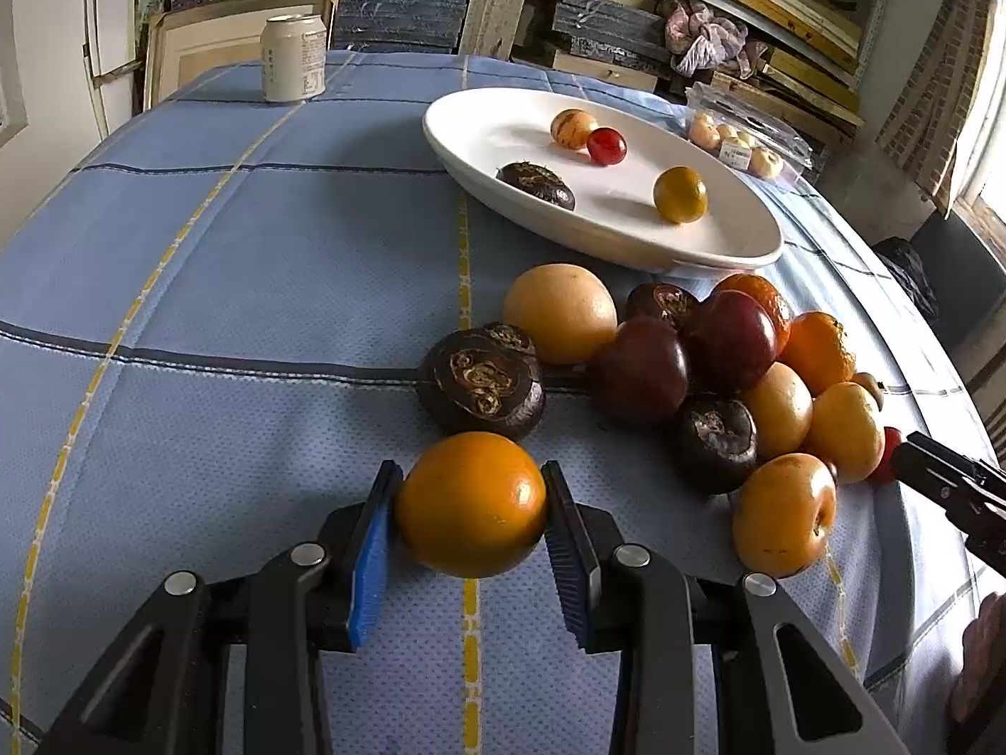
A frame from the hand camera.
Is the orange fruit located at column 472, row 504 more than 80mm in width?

nope

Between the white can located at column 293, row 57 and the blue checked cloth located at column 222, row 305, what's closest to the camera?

the blue checked cloth

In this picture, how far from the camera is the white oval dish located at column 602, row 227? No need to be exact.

Somewhere near 18cm.

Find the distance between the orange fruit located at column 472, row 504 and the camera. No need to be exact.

Around 9cm.

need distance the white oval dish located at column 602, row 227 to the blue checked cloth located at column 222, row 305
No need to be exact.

approx 17cm

